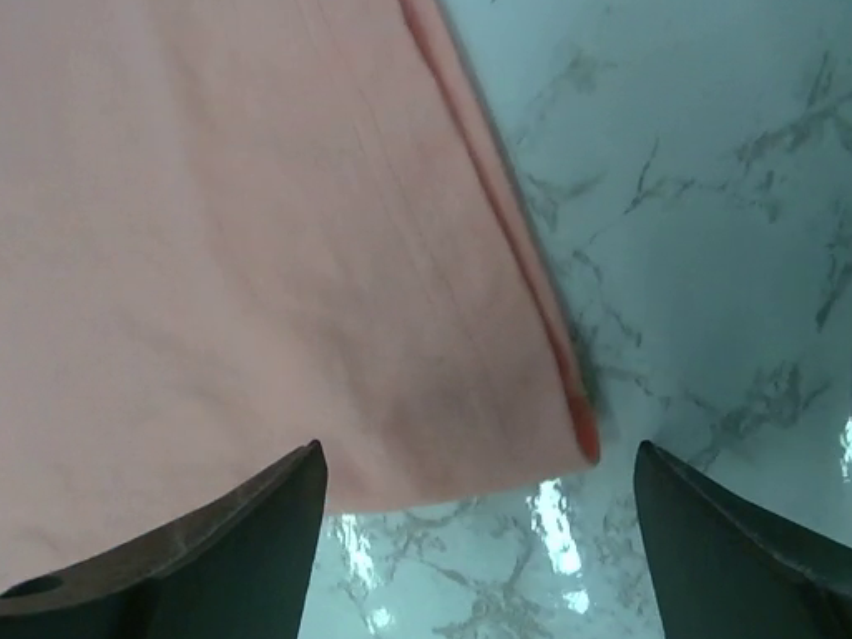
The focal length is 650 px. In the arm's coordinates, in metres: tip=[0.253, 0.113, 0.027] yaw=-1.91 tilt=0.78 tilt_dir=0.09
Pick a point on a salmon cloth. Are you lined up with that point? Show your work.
Salmon cloth: pixel (244, 238)
Spot straight below the gripper: (505, 441)
Gap right in the picture ≈ -0.076 m
Gap up in the picture ≈ 0.051 m
Picture right, in the arm's axes = (cos(yaw), sin(yaw)) = (cos(-1.91), sin(-1.91)) = (-0.333, -0.943)
Picture up, in the arm's axes = (-sin(yaw), cos(yaw)) = (0.943, -0.333)
Move = gap right × picture right + gap up × picture up = -0.076 × (-0.333, -0.943) + 0.051 × (0.943, -0.333) = (0.073, 0.055) m
Goal = tip + move = (0.253, 0.113) + (0.073, 0.055) = (0.326, 0.168) m
Distance to move = √(0.073² + 0.055²) = 0.091 m
Lined up (within 0.02 m)? 0.091 ≥ 0.02, so no
